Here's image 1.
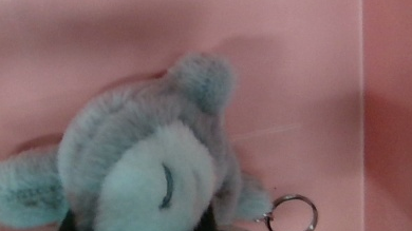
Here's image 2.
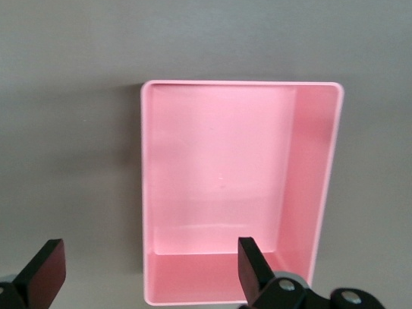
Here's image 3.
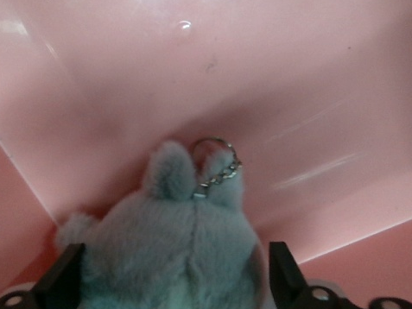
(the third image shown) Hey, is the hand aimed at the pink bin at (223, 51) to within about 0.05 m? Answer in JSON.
{"answer": false}
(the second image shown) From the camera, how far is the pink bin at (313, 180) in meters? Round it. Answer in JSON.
{"answer_m": 0.41}
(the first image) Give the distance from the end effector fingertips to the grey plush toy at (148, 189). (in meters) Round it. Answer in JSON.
{"answer_m": 0.04}
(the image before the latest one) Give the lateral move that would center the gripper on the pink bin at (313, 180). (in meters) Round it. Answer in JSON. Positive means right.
{"right_m": 0.21}
